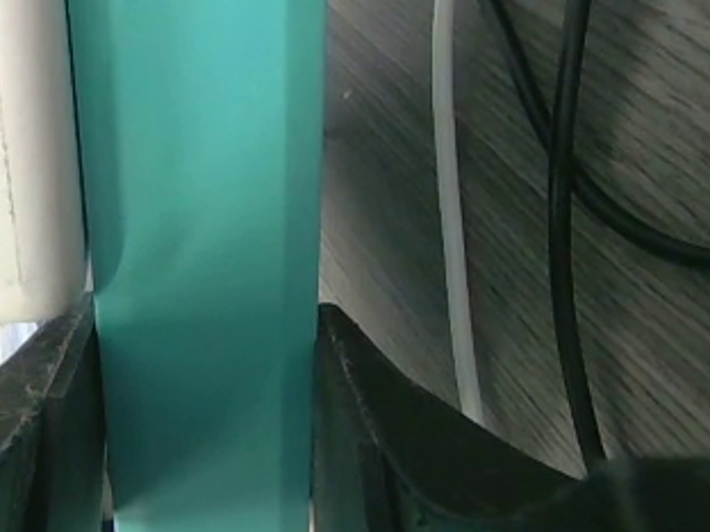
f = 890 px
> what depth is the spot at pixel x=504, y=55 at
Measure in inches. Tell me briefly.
Approximately 6.1 inches.
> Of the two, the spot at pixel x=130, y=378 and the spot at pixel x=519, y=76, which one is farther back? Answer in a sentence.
I think the spot at pixel x=519, y=76.
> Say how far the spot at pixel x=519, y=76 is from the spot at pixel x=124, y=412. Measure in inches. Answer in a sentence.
They're about 3.3 inches apart.
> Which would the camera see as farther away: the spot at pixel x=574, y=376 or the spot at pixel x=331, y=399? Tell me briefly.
Probably the spot at pixel x=574, y=376.
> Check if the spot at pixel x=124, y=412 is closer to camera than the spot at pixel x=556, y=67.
yes
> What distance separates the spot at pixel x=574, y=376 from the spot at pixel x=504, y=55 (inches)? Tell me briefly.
About 2.2 inches apart.
